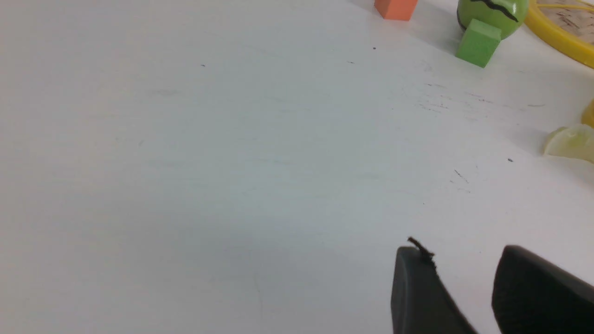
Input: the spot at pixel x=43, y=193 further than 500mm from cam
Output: No.
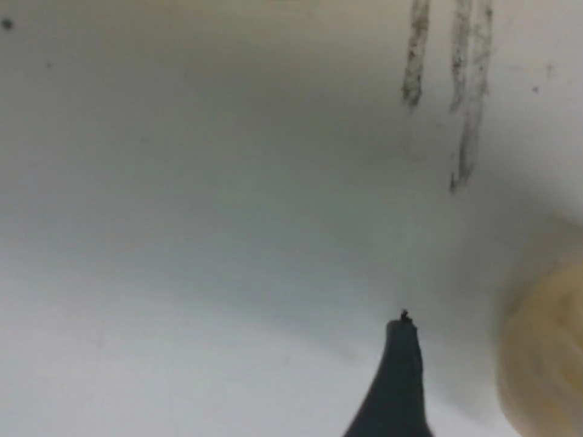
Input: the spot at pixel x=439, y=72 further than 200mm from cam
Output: No.
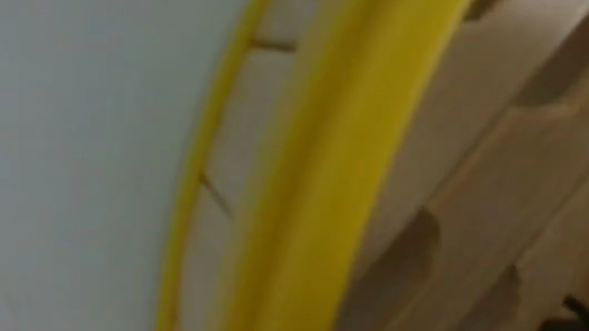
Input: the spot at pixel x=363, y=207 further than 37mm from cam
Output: Yes.
